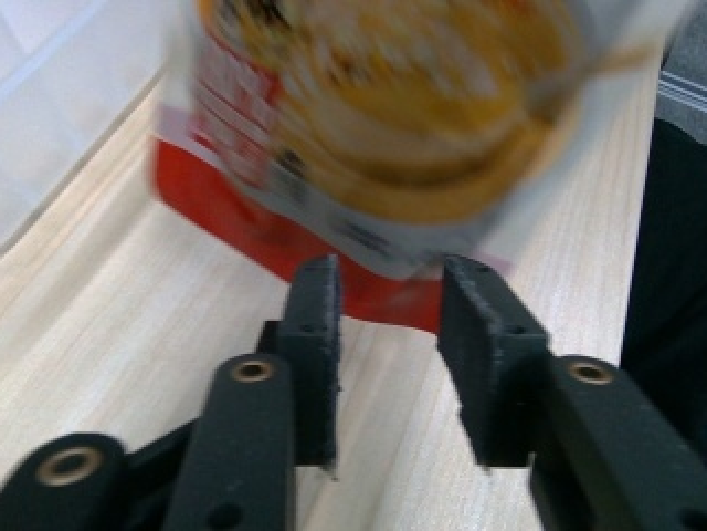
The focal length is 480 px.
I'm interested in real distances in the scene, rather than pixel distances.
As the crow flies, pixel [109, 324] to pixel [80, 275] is 0.8 inches.
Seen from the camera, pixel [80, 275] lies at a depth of 6.1 inches.
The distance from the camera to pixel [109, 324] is 5.9 inches.
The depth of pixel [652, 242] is 11.1 inches.
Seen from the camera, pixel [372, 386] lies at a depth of 5.9 inches.
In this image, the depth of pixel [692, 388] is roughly 9.4 inches.
